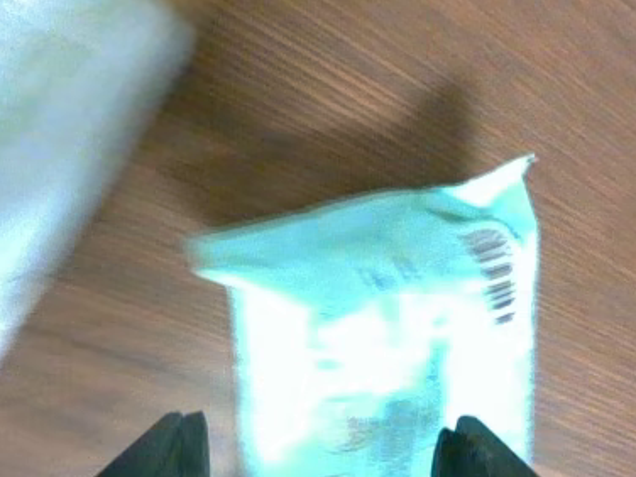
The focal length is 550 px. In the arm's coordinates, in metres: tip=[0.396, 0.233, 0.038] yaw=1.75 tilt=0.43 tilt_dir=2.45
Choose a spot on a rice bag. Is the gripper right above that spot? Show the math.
Rice bag: pixel (379, 283)
Going straight down, the gripper lands at: (252, 356)
Offset right in the image ~ 0.017 m
Offset up in the image ~ 0.025 m
Image right, in the arm's axes = (cos(yaw), sin(yaw)) = (cos(1.75), sin(1.75)) = (-0.178, 0.984)
Image up, in the arm's axes = (-sin(yaw), cos(yaw)) = (-0.984, -0.178)
Move = offset right * image right + offset up * image up = 0.017 * (-0.178, 0.984) + 0.025 * (-0.984, -0.178) = (-0.028, 0.012) m
Target = tip + move = (0.396, 0.233) + (-0.028, 0.012) = (0.368, 0.245) m
Distance to move = sqrt((-0.028)**2 + 0.012**2) = 0.030 m
Lined up (within 0.02 m)? 0.030 >= 0.02, so no
